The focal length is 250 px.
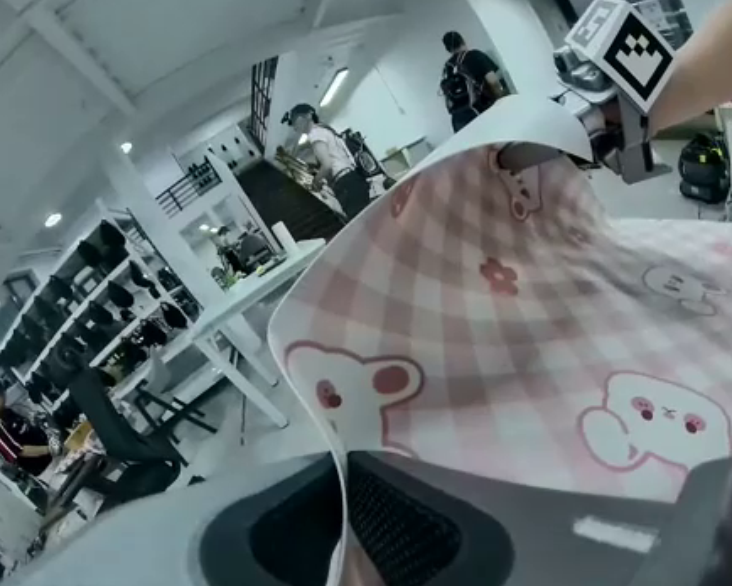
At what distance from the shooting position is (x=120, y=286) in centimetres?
150.3

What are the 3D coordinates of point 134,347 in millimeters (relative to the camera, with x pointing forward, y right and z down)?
(1627, -1976, 408)

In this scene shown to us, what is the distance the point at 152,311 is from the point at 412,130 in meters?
4.143

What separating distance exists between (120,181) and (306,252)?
2.227m

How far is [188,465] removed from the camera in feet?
4.312

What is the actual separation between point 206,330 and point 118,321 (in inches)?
59.05

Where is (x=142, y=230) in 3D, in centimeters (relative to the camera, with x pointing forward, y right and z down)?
(191.6, -211.7, -67.6)

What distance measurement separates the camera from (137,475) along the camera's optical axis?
0.715m

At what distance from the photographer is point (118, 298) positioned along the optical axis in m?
1.490

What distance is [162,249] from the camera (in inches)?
78.12

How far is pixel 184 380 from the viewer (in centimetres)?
229.6

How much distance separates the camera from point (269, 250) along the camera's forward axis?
3925mm

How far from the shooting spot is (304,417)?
1311 mm
